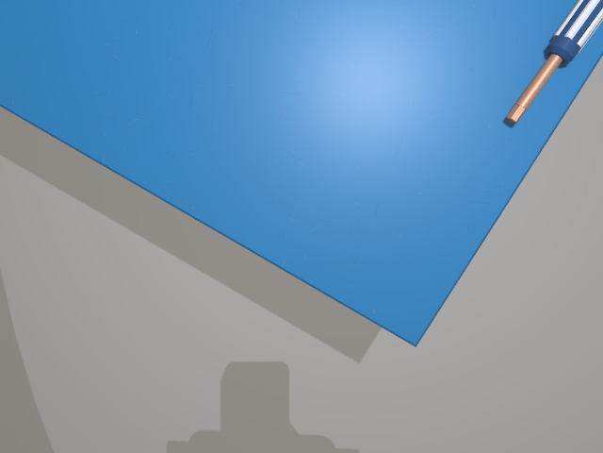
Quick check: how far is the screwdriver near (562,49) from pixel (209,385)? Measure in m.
about 1.078 m
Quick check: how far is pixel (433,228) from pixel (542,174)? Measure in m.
about 0.849 m
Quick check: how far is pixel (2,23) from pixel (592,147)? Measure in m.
about 1.094 m
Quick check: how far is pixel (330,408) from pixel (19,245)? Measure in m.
about 0.845 m
